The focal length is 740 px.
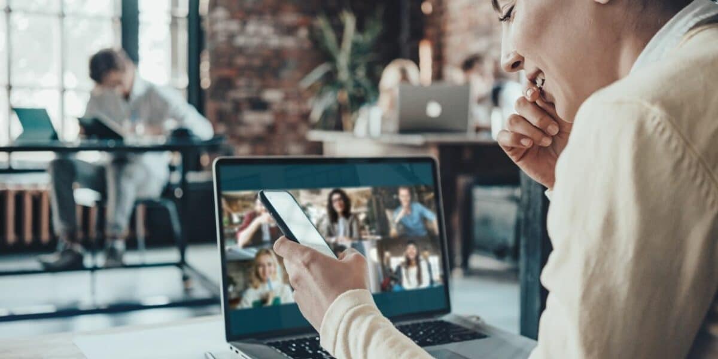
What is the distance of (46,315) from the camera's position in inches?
130

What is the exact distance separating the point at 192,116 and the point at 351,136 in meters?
1.06

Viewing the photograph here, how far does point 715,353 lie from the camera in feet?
1.88

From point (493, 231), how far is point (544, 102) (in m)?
3.83

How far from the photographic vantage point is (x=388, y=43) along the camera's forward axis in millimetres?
7117

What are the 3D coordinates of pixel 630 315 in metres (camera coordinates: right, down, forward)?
(0.19, 0.09, 0.51)

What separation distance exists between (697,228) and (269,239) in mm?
686

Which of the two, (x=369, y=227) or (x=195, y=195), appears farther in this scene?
(x=195, y=195)

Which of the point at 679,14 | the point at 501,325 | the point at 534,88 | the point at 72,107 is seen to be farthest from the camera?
the point at 72,107

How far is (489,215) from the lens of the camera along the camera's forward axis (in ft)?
15.7

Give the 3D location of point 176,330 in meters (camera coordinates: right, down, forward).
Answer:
(-0.28, 0.23, 1.12)

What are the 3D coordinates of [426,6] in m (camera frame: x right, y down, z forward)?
(0.64, -1.64, 7.00)

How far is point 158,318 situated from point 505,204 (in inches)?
87.0

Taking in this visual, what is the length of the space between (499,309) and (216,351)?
281 cm

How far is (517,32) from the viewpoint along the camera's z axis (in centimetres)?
71

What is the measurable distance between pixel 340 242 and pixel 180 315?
102 inches

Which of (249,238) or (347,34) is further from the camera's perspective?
(347,34)

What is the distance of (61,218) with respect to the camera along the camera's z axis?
412 cm

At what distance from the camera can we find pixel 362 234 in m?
1.15

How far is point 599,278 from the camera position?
51 cm

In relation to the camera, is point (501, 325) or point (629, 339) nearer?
point (629, 339)

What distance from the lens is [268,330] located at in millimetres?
1056

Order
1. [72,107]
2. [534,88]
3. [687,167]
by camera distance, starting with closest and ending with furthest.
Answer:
[687,167] < [534,88] < [72,107]
